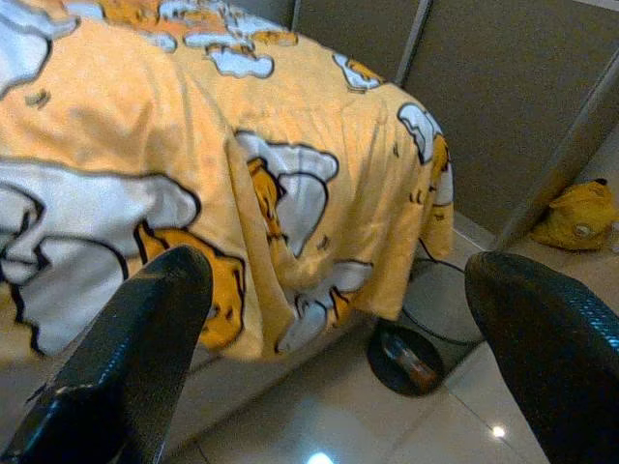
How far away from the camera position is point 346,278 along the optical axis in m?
0.66

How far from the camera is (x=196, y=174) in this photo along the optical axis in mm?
384

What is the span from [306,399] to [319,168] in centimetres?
57.2

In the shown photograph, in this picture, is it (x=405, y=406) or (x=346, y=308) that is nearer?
(x=346, y=308)

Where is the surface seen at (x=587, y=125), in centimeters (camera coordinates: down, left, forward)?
(-28.5, -76.7, 107.7)

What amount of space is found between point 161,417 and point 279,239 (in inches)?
16.89

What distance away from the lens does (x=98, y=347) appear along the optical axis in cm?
6.0

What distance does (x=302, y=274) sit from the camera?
54.7 centimetres

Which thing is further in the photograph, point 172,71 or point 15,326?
point 172,71

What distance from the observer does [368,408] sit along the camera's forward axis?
88.2 centimetres

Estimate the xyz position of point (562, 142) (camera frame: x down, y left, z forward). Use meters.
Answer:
(-0.242, -0.711, 1.097)

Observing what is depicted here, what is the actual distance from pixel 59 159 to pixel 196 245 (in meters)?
0.15

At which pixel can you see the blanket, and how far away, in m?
(319, 212), 0.539 m

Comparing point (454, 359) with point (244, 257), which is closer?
point (244, 257)

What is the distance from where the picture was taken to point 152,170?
15.41 inches

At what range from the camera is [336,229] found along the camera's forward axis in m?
0.57

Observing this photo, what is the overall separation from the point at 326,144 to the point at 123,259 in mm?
300

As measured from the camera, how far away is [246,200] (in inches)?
16.09
